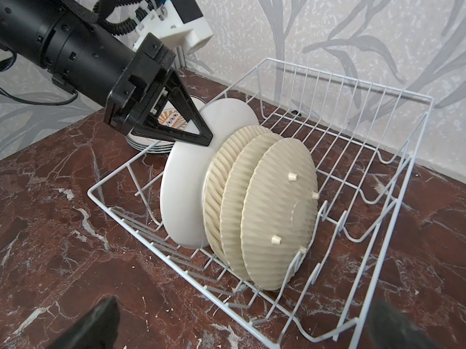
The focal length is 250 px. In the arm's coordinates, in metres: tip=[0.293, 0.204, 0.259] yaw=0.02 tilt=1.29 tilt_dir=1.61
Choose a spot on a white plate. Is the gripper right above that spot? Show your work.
White plate: at (227, 115)
Going straight down, the gripper lands: below the image
Error right in the image ≈ -0.022 m
Error up in the image ≈ 0.231 m
Image right, in the arm's axes = (cos(yaw), sin(yaw)) = (cos(0.02), sin(0.02)) = (1.000, 0.020)
Image up, in the arm's axes = (-sin(yaw), cos(yaw)) = (-0.020, 1.000)
Move = error right × image right + error up × image up = -0.022 × (1.000, 0.020) + 0.231 × (-0.020, 1.000) = (-0.027, 0.231) m
Target = tip + move = (0.293, 0.204) + (-0.027, 0.231) = (0.266, 0.435) m
Distance to move = √((-0.027)² + 0.231²) = 0.233 m
Lined up (within 0.02 m)? 0.233 ≥ 0.02, so no
